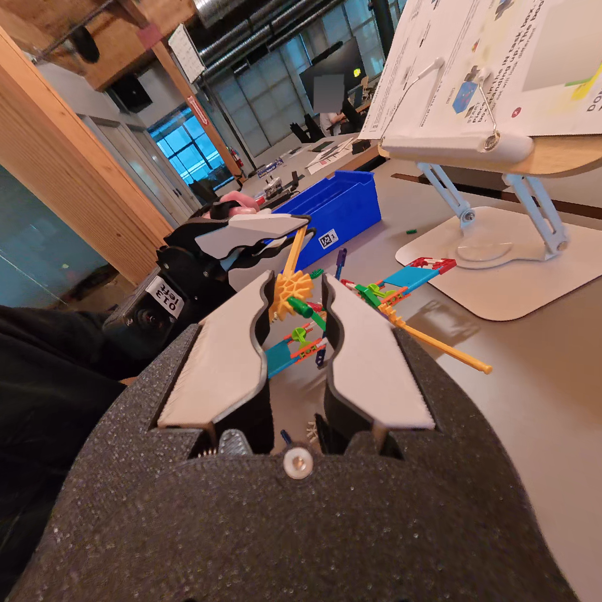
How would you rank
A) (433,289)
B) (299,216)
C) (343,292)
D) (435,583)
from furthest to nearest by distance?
1. (433,289)
2. (299,216)
3. (343,292)
4. (435,583)

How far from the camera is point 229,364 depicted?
7.8cm

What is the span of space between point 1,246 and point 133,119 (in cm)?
398.5

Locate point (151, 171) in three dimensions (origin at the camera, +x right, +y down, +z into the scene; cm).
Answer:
(-271.8, -236.0, 458.6)

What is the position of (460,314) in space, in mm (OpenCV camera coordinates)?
(189, 16, 299)

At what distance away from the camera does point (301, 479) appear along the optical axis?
0.051 meters

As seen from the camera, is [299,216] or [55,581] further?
[299,216]

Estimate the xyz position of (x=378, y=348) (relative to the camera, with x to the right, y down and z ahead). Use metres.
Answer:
(0.026, 0.016, 0.085)

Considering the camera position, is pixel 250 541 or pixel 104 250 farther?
pixel 104 250

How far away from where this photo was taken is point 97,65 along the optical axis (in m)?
3.847

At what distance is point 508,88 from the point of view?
0.657 ft

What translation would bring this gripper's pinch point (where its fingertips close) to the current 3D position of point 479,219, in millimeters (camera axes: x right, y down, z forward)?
(280, -112, 244)

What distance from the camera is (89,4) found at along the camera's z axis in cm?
330.5

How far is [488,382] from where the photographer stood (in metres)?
0.233

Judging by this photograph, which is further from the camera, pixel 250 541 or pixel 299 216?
pixel 299 216

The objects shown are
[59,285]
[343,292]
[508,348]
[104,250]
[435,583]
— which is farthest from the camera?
[59,285]

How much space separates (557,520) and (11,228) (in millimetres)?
3782

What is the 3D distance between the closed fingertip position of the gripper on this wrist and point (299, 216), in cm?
6.5

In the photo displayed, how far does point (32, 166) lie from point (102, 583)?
973 millimetres

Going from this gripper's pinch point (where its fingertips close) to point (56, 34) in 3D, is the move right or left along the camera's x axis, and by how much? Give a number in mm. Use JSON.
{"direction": "left", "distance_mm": 3298}

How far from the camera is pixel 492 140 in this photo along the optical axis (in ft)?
0.609

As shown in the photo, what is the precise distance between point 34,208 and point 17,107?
2.929 metres

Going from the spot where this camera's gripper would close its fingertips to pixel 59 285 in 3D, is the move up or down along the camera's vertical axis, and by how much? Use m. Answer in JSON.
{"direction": "up", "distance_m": 0.146}

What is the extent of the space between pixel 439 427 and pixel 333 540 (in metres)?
0.036

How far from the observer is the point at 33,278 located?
2373 millimetres

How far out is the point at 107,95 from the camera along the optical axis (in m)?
4.312

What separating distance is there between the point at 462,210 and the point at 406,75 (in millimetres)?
204
